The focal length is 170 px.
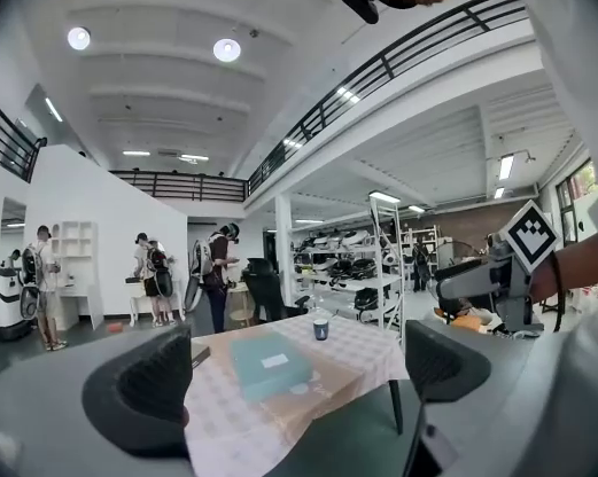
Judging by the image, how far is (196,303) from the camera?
1809mm

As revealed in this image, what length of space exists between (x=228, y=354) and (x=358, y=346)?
1.909 ft

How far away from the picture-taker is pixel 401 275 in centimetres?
206.0

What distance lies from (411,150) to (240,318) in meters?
3.68

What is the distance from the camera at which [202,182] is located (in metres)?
4.89

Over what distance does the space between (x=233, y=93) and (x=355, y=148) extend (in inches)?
198.83

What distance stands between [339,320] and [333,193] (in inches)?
153.15

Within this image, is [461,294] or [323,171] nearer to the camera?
[461,294]

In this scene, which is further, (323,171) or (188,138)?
(188,138)

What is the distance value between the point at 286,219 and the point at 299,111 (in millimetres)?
3682

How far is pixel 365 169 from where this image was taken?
277.0cm

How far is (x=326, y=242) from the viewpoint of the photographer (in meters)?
2.63

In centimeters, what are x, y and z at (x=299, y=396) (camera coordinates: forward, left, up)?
(42.0, 0.3, -48.5)

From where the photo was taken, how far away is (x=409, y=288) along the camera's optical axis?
4.80 meters

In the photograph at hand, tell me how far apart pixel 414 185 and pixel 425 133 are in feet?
7.25

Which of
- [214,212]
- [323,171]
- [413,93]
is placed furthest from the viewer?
[214,212]

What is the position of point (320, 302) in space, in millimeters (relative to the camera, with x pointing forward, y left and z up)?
(2695, -351, -1038)

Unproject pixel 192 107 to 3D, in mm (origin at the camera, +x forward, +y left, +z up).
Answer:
(4434, 3564, 4374)

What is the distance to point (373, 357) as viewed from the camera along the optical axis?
579mm

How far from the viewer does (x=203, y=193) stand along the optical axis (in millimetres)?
4883

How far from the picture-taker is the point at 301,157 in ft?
8.63

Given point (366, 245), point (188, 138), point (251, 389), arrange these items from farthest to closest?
point (188, 138)
point (366, 245)
point (251, 389)

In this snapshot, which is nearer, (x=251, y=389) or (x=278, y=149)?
(x=251, y=389)
